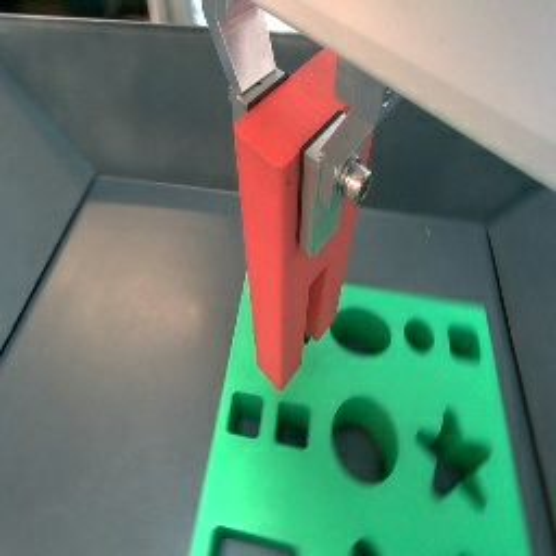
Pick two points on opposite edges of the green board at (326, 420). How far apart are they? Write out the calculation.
Actual size: about 22.9 cm
Edges: (218, 420), (504, 420)
Apparent size = 504 - 218 = 286 px
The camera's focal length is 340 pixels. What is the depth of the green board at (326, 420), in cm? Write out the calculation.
Depth = focal length * actual size / apparent size = 340 * 22.9 / 286 = 27.2 cm
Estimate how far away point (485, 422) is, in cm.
26.7
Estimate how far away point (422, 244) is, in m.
0.415
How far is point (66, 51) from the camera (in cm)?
39.3
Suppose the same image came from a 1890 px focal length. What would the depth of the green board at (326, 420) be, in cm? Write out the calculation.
Depth = focal length * actual size / apparent size = 1890 * 22.9 / 286 = 151.3 cm
